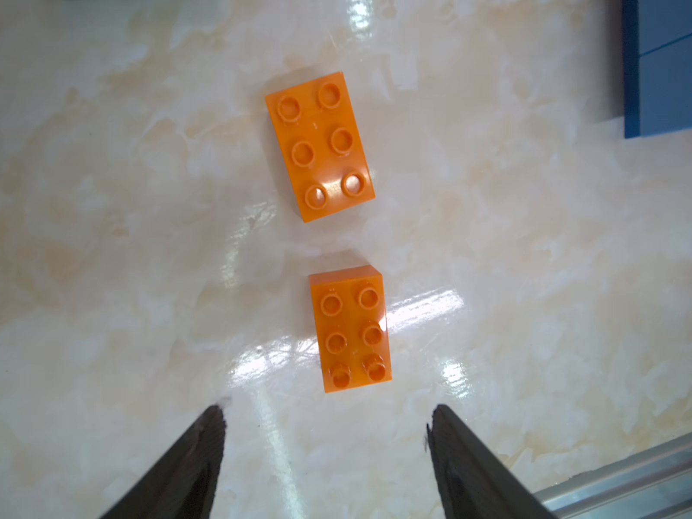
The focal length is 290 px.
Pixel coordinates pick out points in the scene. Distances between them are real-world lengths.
Q: What's the distance between the spot at pixel (531, 299) and the spot at pixel (459, 86)?
A: Roughly 0.11 m
Q: What distance is the spot at pixel (501, 387) from the camera at?
A: Roughly 0.17 m
Q: Range to the spot at pixel (459, 86)?
A: Roughly 0.14 m
Q: The spot at pixel (389, 102) to the spot at pixel (84, 344), how far?
A: Roughly 0.18 m
Q: Tell me if the spot at pixel (267, 440) is nearer to the camera than 0.2 m.
A: Yes
Q: Is the spot at pixel (531, 299) farther from the camera than the spot at pixel (34, 303), or is it the other way around?
A: The spot at pixel (531, 299)
Q: I want to know how far the spot at pixel (389, 102) is from the camera.
A: Roughly 0.13 m
